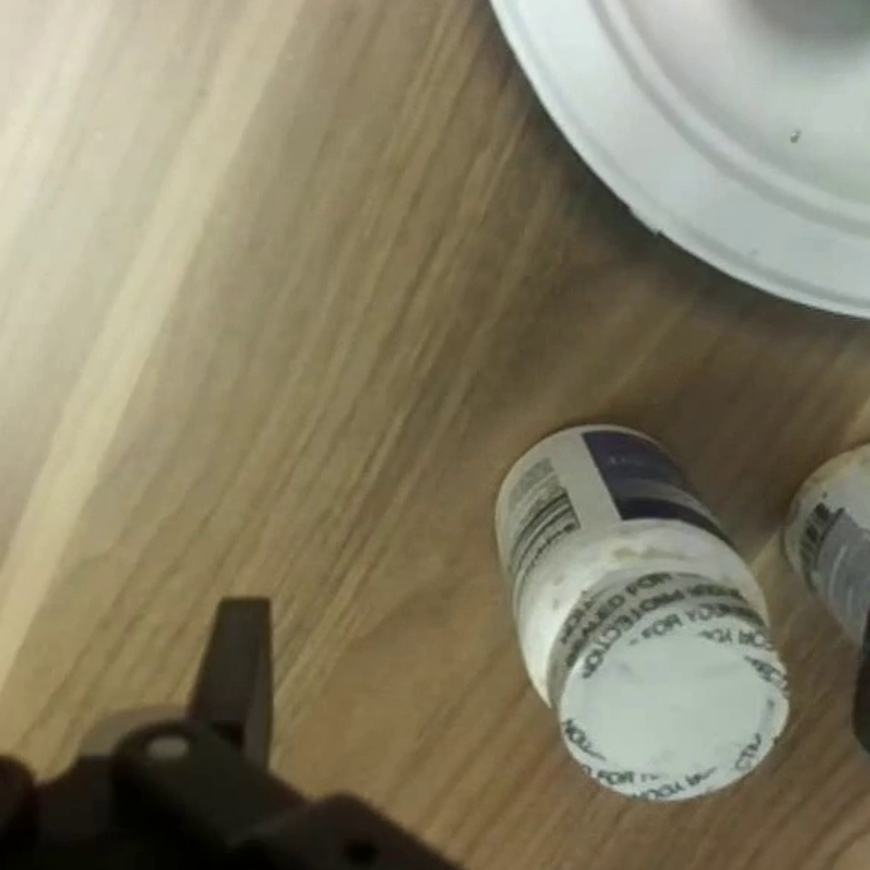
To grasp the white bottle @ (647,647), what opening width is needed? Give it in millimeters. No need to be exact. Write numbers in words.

forty-three millimetres

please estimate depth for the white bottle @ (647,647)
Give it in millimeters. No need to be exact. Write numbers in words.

one hundred eighty-four millimetres

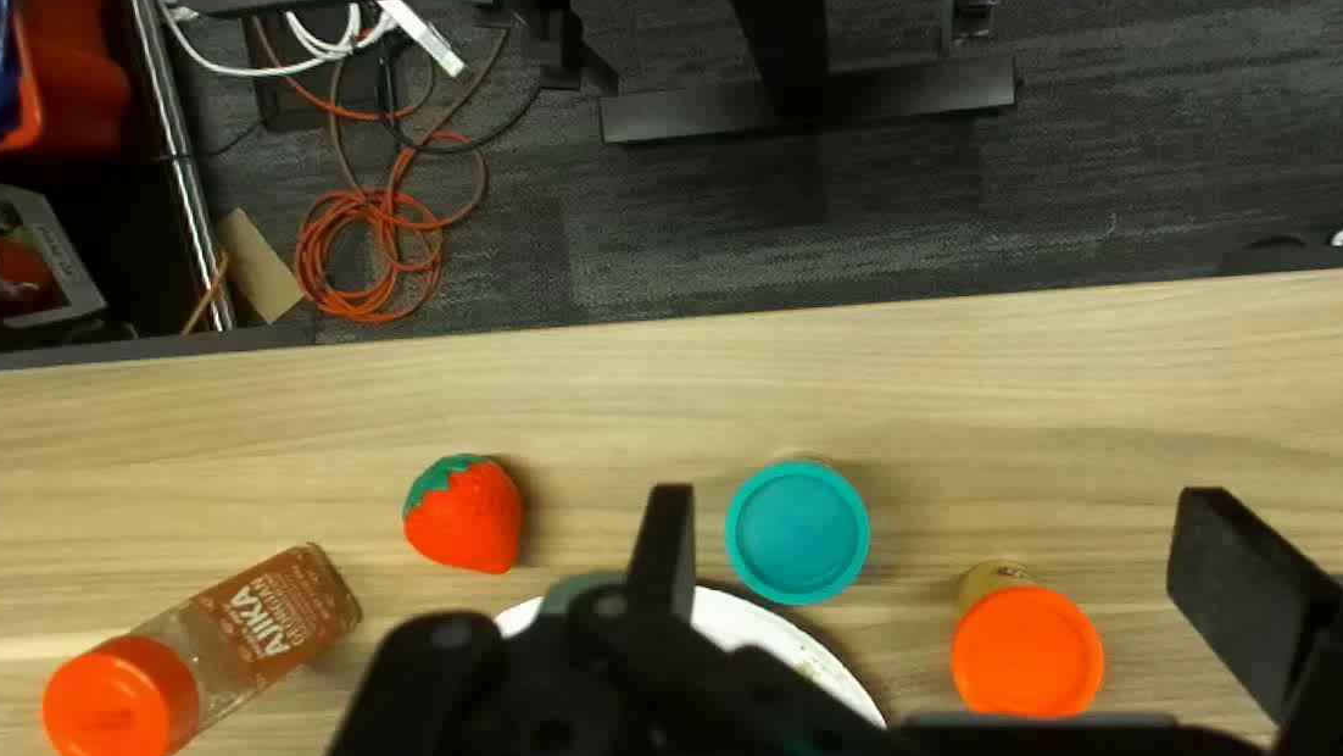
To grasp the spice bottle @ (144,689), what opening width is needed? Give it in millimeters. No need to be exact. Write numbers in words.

forty-one millimetres

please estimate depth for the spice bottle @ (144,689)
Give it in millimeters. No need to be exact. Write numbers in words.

two hundred eighty-one millimetres

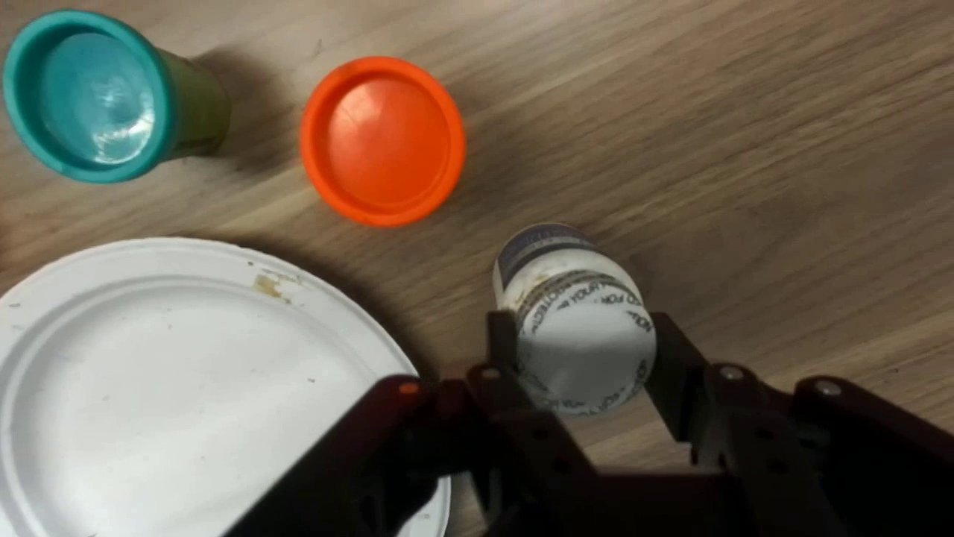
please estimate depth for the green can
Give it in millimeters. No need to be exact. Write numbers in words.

one hundred seventy-one millimetres

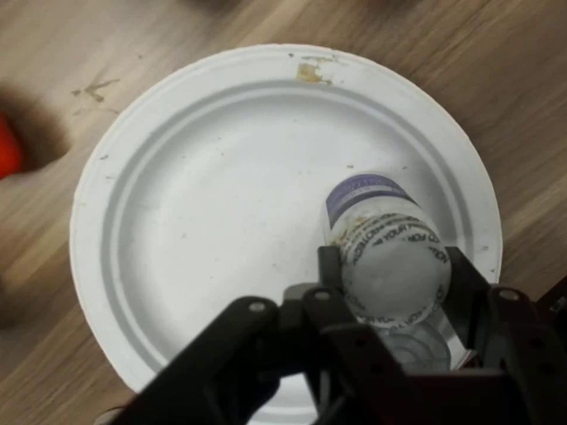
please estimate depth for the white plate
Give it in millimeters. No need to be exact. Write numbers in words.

two hundred nineteen millimetres

